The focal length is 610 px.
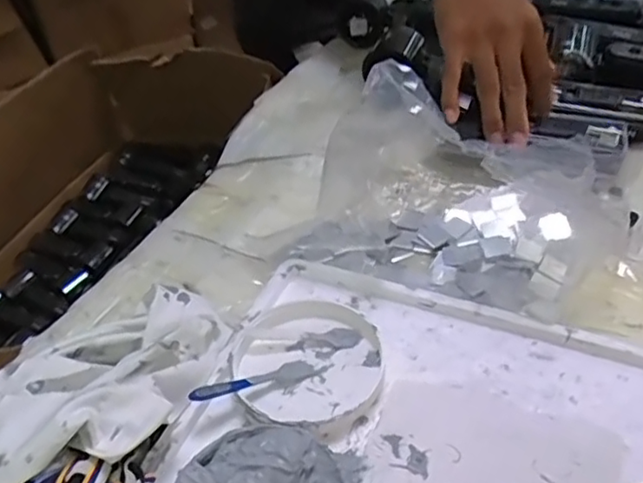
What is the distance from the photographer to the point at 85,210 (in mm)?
1053

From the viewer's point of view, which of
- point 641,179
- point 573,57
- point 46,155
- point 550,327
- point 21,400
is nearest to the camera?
point 21,400

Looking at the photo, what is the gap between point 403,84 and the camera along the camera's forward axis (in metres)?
0.512

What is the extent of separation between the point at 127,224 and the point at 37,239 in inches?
5.83

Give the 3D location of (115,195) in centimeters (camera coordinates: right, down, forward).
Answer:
(-36.2, -8.2, 107.6)

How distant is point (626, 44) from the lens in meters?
0.575

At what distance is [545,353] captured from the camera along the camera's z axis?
39.9cm

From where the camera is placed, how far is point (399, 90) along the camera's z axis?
0.516m

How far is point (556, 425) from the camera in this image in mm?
358

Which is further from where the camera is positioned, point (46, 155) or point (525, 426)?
point (46, 155)

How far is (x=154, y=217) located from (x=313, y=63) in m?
0.444

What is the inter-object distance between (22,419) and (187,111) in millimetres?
825

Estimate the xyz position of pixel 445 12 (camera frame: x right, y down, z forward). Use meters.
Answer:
(0.104, -0.191, 0.511)

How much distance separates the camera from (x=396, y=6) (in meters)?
0.695

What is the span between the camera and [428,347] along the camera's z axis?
1.349ft

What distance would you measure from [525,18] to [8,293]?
836 millimetres

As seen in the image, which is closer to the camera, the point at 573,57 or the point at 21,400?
the point at 21,400

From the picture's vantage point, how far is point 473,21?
50.4 centimetres

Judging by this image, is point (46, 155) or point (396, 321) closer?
point (396, 321)

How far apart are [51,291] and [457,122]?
70.1cm

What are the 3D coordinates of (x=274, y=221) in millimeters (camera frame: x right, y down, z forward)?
(-42, -17, 544)

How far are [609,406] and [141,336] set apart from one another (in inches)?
11.98

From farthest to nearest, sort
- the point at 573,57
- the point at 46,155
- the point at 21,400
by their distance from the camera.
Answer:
the point at 46,155, the point at 573,57, the point at 21,400
